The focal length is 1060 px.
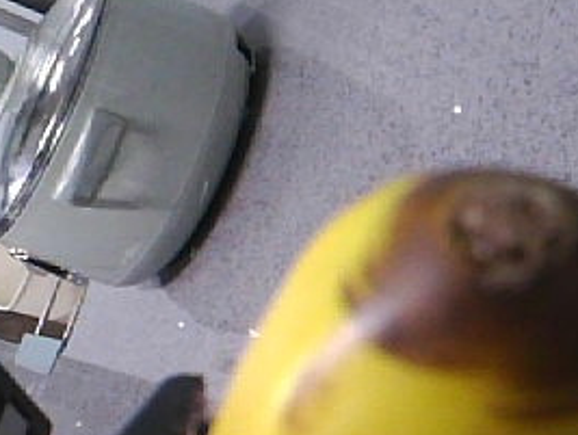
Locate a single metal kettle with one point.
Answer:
(117, 128)

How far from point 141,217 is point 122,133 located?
0.068 meters

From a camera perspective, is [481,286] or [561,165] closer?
[481,286]

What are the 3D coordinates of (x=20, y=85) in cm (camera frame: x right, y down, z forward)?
(-23.3, -11.6, 95.2)

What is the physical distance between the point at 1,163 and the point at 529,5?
1.720ft

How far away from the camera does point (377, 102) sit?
0.652 metres

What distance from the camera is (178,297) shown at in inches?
33.86

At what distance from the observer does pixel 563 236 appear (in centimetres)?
7.0

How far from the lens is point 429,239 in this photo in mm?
71

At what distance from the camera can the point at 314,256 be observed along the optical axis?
0.254 ft

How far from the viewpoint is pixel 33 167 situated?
824 mm

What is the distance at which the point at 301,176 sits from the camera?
723 mm

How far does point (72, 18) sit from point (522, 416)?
867 mm

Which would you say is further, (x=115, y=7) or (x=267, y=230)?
(x=115, y=7)

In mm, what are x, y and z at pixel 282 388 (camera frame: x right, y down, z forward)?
(0, 11, 71)

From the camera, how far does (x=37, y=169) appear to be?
2.686 ft

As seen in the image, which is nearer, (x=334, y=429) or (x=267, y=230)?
(x=334, y=429)
